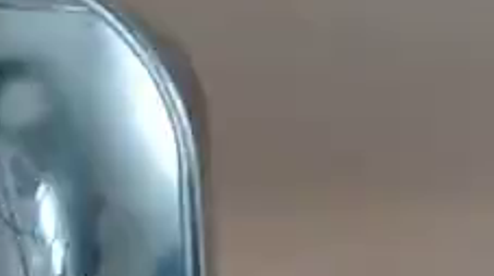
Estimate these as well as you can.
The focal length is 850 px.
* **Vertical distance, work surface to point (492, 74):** 0.0 cm
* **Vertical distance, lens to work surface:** 51.9 cm
